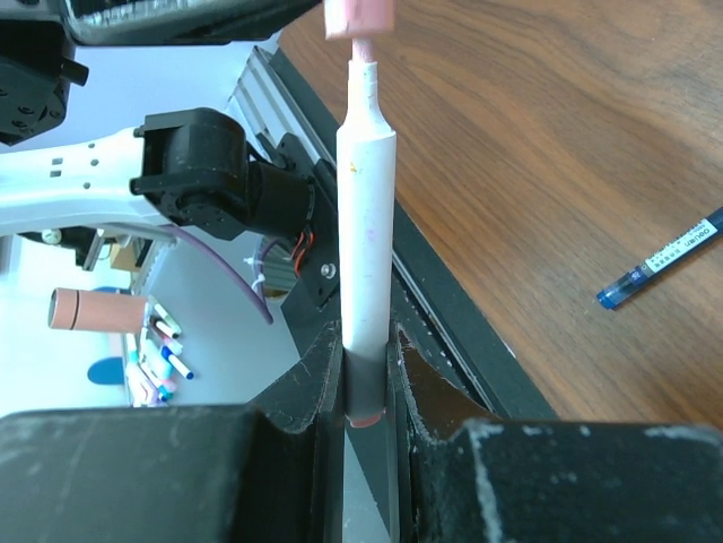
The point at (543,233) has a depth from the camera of 25.7 centimeters.
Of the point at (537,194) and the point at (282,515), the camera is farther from the point at (537,194).
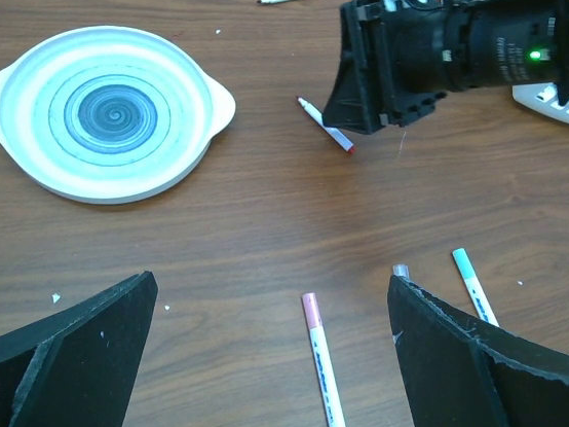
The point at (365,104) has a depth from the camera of 32.1 centimeters.
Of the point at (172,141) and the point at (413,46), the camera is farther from the point at (172,141).
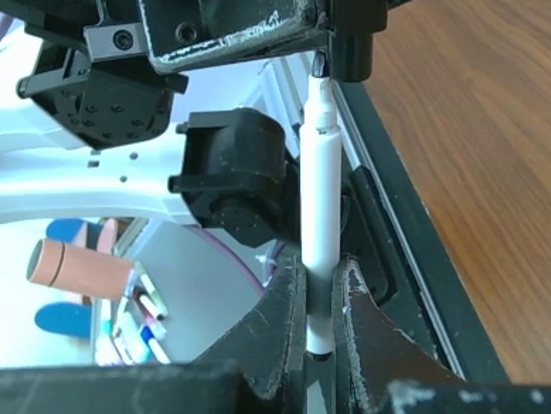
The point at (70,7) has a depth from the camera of 24.9 centimeters.
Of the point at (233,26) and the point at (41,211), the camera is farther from the point at (41,211).
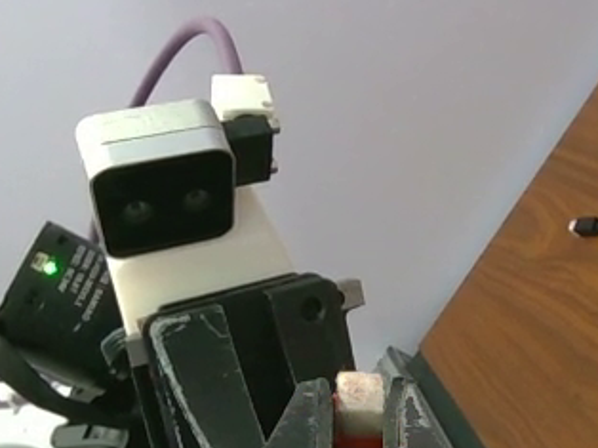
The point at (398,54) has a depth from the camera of 70.4 centimeters.
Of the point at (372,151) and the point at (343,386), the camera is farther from the point at (372,151).
